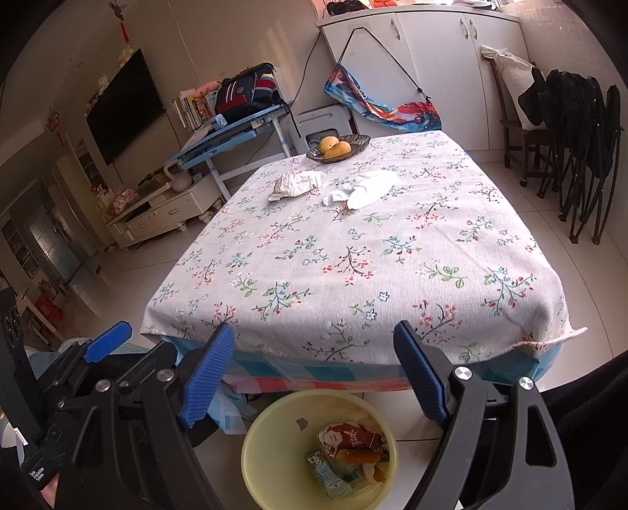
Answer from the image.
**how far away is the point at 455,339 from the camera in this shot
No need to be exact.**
approximately 6 in

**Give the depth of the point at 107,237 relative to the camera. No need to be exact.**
approximately 104 in

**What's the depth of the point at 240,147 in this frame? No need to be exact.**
approximately 62 in

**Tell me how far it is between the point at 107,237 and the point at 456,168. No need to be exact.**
approximately 161 in

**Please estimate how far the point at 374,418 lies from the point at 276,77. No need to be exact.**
approximately 64 in

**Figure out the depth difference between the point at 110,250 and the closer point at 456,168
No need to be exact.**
approximately 95 in

